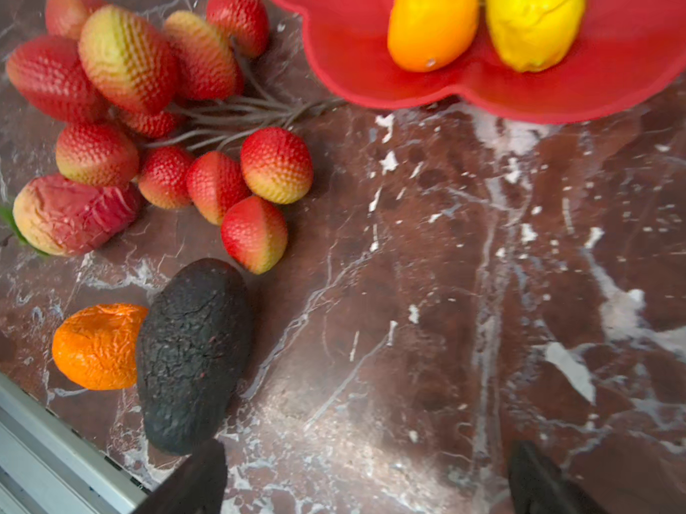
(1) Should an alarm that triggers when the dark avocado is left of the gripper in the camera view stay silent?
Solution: no
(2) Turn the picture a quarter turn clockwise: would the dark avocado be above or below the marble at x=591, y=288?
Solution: above
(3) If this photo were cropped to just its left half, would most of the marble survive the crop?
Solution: no
